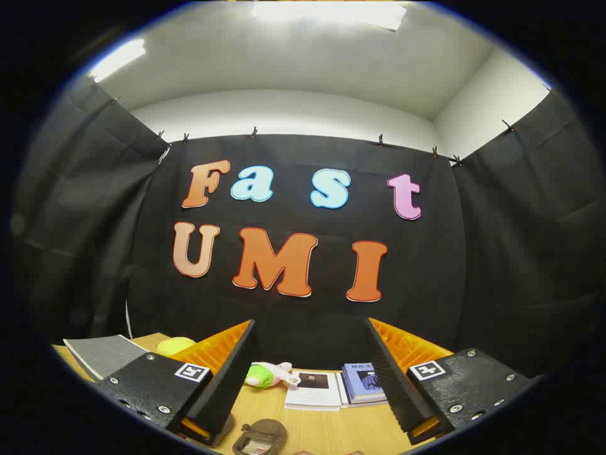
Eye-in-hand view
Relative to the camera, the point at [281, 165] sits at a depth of 110.2 centimetres.
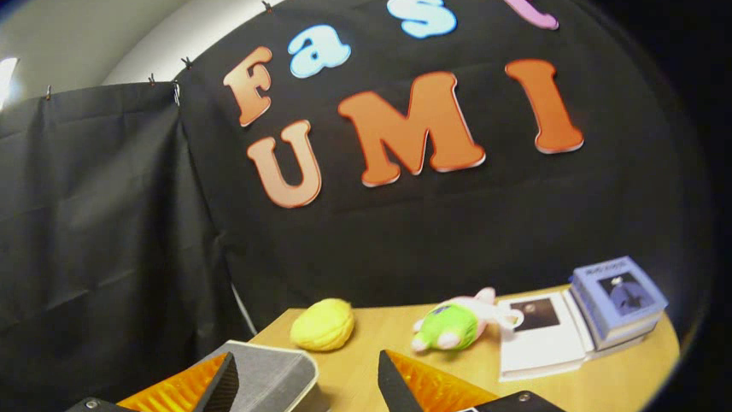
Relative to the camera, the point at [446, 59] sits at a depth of 68.8 centimetres.
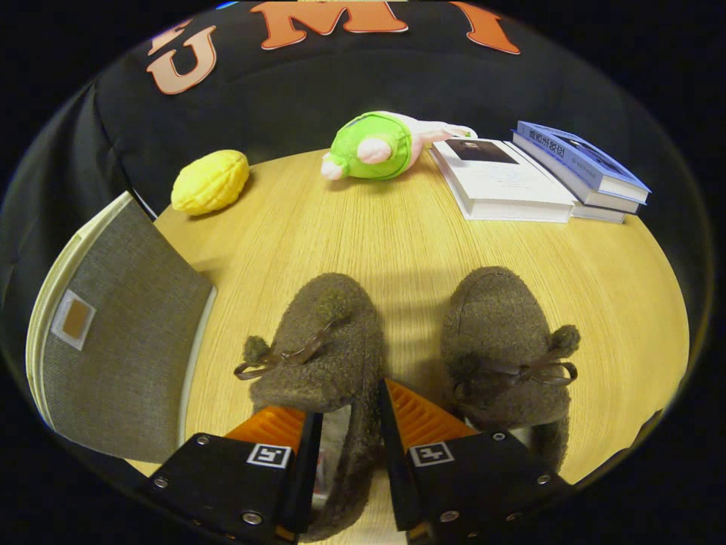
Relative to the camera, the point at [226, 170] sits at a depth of 36.4 centimetres.
